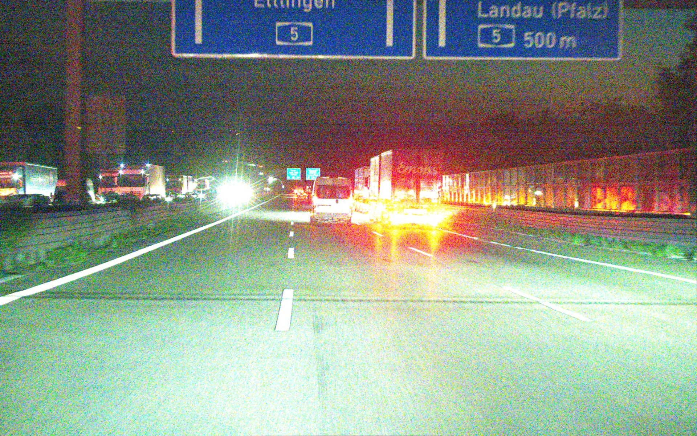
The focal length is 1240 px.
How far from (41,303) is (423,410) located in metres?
9.07

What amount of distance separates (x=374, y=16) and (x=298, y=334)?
23.6 m

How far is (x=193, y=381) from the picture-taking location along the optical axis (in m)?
9.94

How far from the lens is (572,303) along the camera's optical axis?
1737cm

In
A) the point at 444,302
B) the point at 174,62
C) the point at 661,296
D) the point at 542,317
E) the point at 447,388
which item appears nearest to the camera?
the point at 447,388

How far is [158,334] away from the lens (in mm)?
13190

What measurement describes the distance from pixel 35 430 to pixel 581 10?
30240 mm

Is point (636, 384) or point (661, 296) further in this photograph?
point (661, 296)

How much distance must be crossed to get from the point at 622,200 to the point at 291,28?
2075cm

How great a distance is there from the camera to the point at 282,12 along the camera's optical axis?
3577 cm

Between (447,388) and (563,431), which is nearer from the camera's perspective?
(563,431)

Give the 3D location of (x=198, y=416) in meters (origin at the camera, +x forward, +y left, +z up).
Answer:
(8.36, 0.99, -1.35)

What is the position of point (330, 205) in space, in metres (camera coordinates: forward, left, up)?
(61.42, 0.76, 0.41)

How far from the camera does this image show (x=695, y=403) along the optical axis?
355 inches

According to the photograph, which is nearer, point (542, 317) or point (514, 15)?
point (542, 317)

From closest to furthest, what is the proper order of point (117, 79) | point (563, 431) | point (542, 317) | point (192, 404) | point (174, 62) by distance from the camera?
point (563, 431), point (192, 404), point (542, 317), point (174, 62), point (117, 79)

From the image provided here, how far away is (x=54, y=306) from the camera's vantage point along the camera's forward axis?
16208 mm

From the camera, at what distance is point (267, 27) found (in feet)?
117

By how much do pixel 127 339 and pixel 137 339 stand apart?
14cm

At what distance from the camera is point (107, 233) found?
3215cm

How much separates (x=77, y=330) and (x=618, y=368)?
19.4 feet

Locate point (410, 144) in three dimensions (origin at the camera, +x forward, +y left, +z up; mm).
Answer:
(61344, -3140, 3374)

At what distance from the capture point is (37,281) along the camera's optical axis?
20814 millimetres
